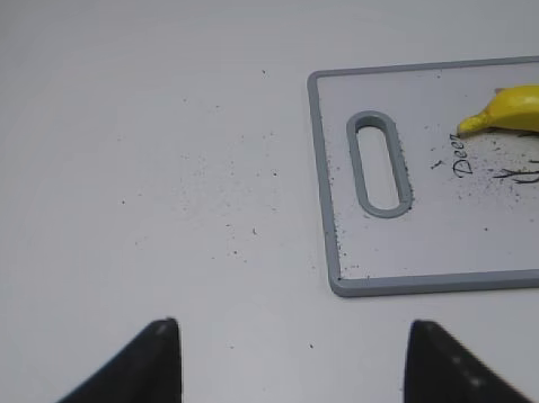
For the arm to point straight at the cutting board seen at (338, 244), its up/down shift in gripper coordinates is 3.3 inches down.
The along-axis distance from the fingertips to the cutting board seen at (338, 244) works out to 10.2 inches.
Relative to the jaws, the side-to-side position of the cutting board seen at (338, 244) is 1.4 inches right.
